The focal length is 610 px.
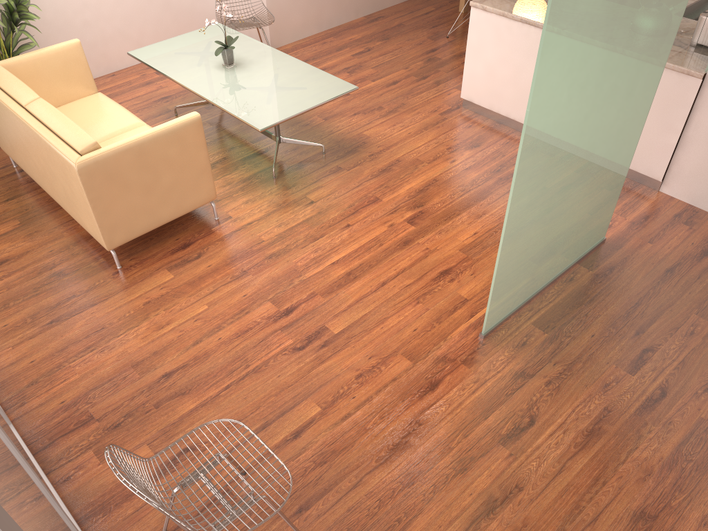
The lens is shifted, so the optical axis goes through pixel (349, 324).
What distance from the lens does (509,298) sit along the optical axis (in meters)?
3.54

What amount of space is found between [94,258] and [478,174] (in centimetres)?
291

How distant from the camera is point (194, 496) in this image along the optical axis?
2.90m

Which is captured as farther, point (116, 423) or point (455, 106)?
point (455, 106)

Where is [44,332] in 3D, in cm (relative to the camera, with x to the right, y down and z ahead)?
(-183, 4, 367)

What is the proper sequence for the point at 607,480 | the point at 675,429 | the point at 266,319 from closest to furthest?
the point at 607,480 → the point at 675,429 → the point at 266,319

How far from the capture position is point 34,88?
15.4 feet

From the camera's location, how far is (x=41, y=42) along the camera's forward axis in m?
5.63

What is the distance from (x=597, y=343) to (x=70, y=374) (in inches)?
119

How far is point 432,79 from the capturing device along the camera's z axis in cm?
598

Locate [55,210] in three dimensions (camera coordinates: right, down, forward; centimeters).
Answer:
(-219, -85, 455)

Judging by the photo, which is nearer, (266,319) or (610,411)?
(610,411)

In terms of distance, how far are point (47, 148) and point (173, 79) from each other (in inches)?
55.9

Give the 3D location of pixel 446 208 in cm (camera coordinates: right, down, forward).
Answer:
(71, -85, 448)

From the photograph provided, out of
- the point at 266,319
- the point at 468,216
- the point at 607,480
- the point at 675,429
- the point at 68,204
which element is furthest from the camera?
the point at 468,216

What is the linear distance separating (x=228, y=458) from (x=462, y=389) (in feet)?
4.39

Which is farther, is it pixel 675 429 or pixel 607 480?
pixel 675 429

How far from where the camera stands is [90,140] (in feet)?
11.8

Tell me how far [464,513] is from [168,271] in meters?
2.45

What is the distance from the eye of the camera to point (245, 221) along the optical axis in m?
4.41

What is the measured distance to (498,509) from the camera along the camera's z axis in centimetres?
282

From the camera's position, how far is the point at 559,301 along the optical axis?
3779 mm

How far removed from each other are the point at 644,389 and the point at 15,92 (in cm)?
434
